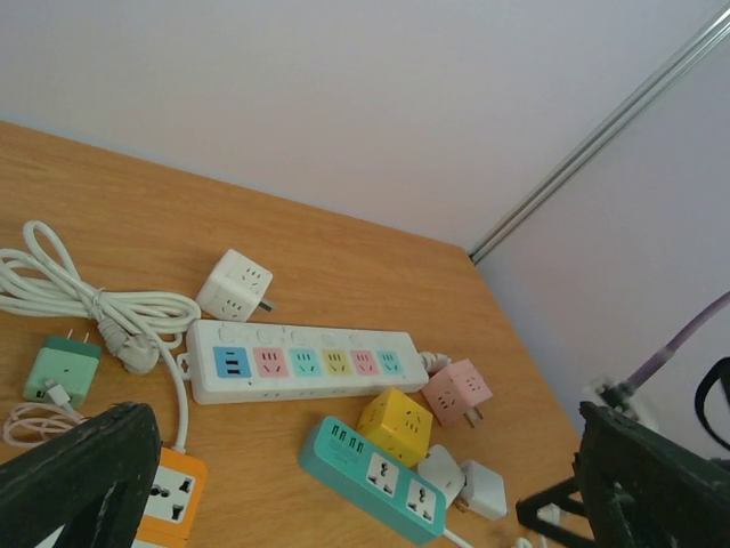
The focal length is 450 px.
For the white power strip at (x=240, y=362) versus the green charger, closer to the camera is the green charger.
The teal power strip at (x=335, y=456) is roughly 2.1 inches across.
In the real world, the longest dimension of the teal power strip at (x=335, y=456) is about 6.5 inches.
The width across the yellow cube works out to 3.0 inches.
